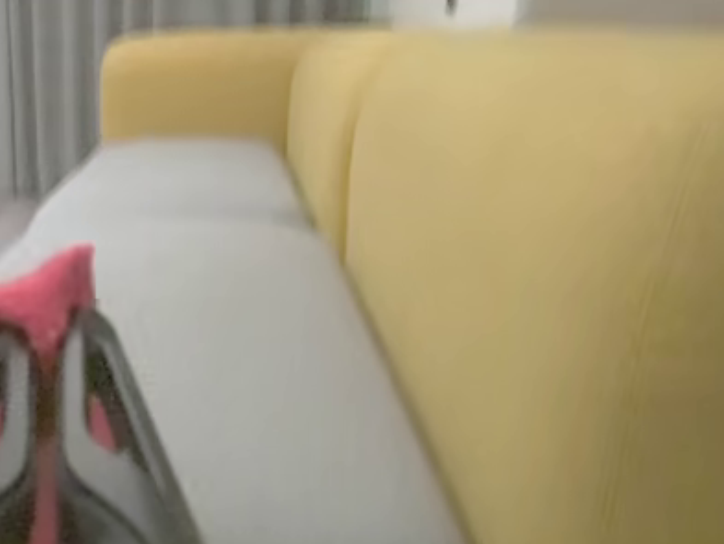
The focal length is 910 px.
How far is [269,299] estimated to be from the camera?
3.791 feet

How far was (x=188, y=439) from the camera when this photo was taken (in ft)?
2.432

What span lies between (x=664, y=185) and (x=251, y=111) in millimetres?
2276

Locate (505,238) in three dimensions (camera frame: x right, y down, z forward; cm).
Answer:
(10.0, -2.5, 75.0)

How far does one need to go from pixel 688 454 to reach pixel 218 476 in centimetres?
30.4

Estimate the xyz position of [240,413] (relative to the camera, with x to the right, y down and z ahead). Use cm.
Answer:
(-10.3, 12.5, 80.9)

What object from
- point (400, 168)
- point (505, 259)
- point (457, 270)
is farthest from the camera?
point (400, 168)

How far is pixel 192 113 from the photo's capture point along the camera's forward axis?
2.769 meters

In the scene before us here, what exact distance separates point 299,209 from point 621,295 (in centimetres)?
127.7

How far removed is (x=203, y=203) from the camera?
1.736 metres

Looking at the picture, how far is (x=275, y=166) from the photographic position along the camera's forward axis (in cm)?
226.0

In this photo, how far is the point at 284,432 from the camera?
31.05 inches

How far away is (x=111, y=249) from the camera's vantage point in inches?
51.93

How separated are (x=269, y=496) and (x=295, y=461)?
5.7cm

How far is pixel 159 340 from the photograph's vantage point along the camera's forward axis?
3.132ft

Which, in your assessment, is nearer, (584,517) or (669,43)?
(584,517)

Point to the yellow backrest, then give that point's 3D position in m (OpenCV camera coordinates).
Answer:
(700, 327), at (0.172, 0.030, 0.573)
